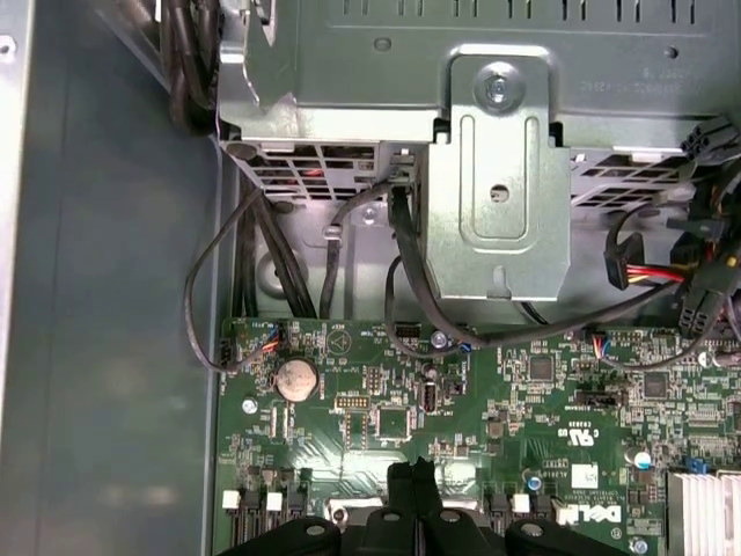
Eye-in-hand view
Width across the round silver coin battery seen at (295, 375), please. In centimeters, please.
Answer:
About 2.3 cm.
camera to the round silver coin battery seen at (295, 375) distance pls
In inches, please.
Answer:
About 8.9 in.
